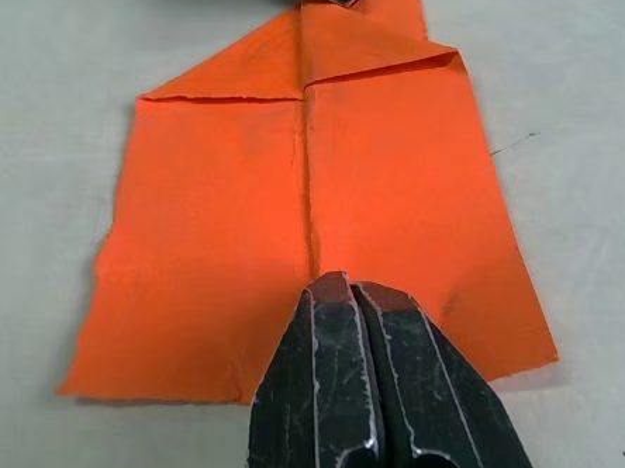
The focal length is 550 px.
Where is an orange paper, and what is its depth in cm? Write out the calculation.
Pixel: (320, 149)
Edges: (96, 267), (484, 143)
Size in the image = √((484 - 96)² + (267 - 143)²) = 407 px
Physical size ≈ 8.8 cm
Depth = focal length × physical size / size in the image = 550 × 8.8 / 407 = 11.9 cm
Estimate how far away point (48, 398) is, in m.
0.105
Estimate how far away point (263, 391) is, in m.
0.069
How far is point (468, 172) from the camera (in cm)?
11.9
